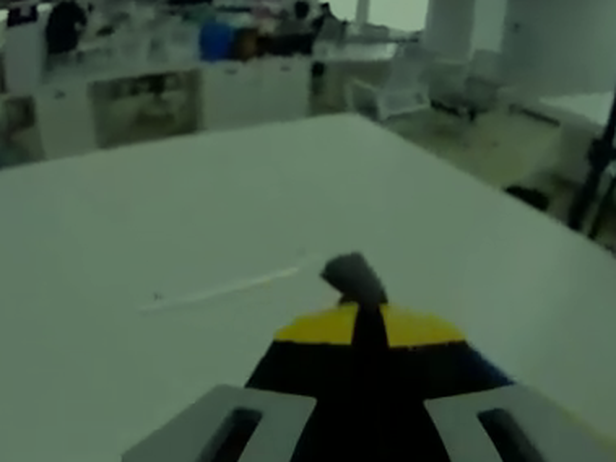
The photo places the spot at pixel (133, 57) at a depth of 179cm.
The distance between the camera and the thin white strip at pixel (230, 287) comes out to 47cm.
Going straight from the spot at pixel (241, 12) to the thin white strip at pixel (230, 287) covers 568cm.
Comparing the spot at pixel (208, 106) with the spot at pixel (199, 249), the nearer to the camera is the spot at pixel (199, 249).
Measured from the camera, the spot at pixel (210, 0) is 501cm away.
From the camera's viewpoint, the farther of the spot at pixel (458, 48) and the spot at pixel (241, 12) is the spot at pixel (241, 12).
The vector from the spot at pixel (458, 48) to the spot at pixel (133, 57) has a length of 351cm.
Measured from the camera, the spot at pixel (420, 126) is 323cm away.
